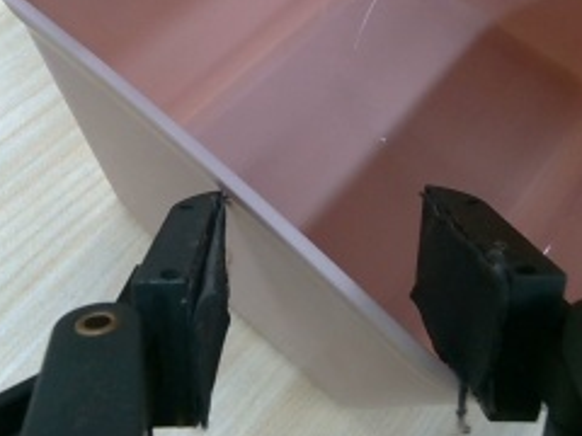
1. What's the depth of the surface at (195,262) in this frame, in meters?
roughly 0.076 meters
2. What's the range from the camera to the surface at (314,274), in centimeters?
roughly 9.4 centimeters
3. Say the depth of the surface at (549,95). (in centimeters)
roughly 26.5 centimeters
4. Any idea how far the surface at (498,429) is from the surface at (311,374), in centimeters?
roughly 7.8 centimeters
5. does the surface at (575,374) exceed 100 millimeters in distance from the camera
no
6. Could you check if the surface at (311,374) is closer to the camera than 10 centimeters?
no
